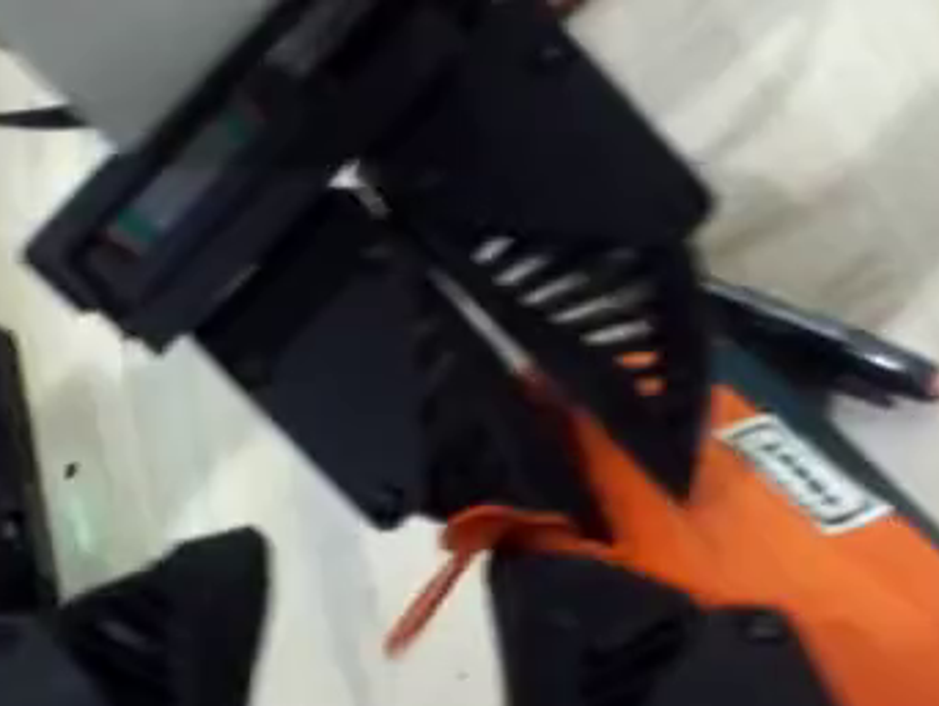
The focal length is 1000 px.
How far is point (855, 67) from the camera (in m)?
0.286
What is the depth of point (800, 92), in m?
0.293
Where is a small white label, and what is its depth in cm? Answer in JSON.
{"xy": [819, 490], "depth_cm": 22.2}
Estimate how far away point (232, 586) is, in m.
0.165
